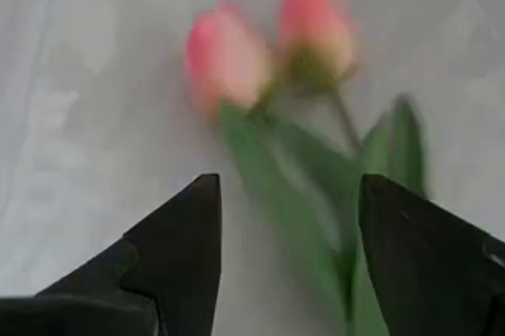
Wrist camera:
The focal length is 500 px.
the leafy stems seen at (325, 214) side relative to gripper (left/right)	right
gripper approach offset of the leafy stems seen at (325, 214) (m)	0.068
